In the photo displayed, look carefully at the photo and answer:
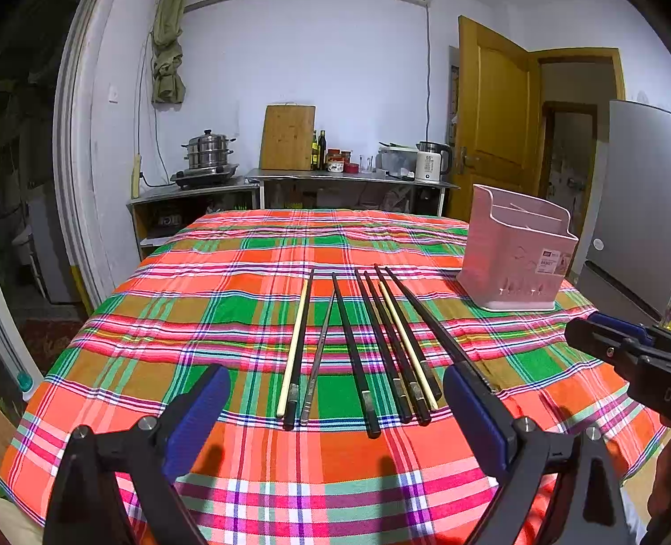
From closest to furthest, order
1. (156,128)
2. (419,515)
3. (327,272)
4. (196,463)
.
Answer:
(419,515), (196,463), (327,272), (156,128)

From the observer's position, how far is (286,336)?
0.802 ft

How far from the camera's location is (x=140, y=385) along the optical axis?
166mm

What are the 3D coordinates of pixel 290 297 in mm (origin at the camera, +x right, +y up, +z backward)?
(-50, -28, -302)

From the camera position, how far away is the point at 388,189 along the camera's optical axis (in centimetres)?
167.8

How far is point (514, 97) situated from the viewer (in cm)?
128.7

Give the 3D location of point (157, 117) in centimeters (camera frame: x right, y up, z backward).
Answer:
(-114.7, 103.3, -129.2)

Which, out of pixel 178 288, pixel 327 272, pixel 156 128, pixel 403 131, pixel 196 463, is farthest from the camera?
pixel 403 131

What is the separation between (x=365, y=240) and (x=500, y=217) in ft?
0.768

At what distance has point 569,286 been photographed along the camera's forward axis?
34.9 centimetres

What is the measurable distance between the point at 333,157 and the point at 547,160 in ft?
9.332

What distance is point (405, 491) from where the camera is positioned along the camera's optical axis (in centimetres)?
11.4

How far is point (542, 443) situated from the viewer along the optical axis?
0.160 feet

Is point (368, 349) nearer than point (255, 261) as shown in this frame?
Yes

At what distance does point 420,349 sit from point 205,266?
0.983 ft

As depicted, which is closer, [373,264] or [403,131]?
[373,264]

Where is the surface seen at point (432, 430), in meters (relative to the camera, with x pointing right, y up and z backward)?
(0.066, -0.107, -0.155)

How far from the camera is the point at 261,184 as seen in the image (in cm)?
125.4

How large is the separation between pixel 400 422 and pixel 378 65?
6.476 feet

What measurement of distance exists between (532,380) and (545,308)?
162mm

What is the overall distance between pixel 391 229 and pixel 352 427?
410mm

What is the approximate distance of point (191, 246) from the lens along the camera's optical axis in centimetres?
41.8
